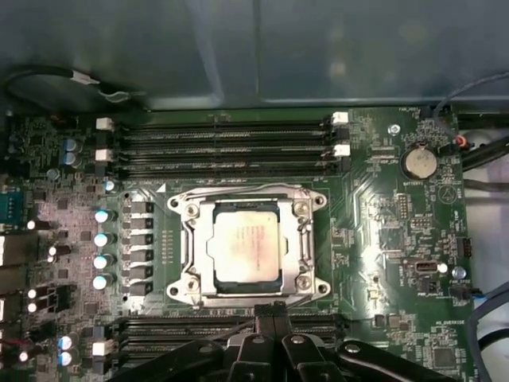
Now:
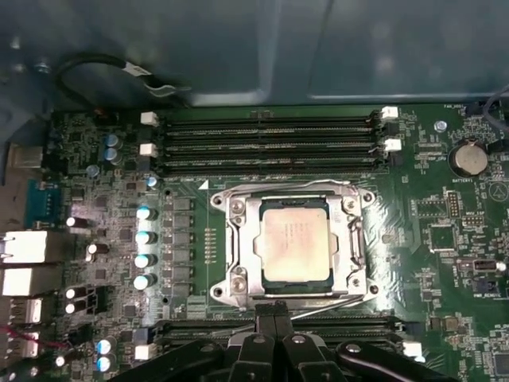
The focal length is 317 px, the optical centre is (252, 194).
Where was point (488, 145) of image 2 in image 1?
[440, 148]
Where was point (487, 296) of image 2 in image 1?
[430, 295]
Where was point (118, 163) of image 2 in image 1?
[79, 166]
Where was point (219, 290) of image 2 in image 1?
[175, 289]
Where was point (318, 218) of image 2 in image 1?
[269, 221]
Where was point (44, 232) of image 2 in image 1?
[2, 237]
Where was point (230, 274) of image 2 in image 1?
[184, 274]
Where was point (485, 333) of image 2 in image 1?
[426, 329]
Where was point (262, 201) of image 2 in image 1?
[216, 204]
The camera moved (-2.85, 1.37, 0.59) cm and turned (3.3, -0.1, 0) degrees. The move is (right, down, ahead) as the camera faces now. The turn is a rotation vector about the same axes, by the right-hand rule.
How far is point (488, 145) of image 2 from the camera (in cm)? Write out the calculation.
In image 1: (440, 148)
Lens distortion: small
With the camera's turn undone = (440, 148) rotated by (-3.3, 0.1, 0) degrees = (439, 166)
Shift in x = 439 - 488 = -49 px
Pixels from centre = 439 - 252 = 187 px
Depth = (focal length * move right - pixels from centre * move ahead) / shift = (317 * (-2.85) - 187 * 0.59) / (-49) = (-903.45 - 110.33) / (-49) = -1013.78 / (-49) = 20.7 cm
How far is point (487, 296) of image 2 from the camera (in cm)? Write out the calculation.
In image 1: (430, 295)
Lens distortion: small
With the camera's turn undone = (430, 295) rotated by (-3.3, 0.1, 0) degrees = (434, 316)
Shift in x = 434 - 487 = -53 px
Pixels from centre = 434 - 252 = 182 px
Depth = (focal length * move right - pixels from centre * move ahead) / shift = (317 * (-2.85) - 182 * 0.59) / (-53) = (-903.45 - 107.38) / (-53) = -1010.83 / (-53) = 19.1 cm
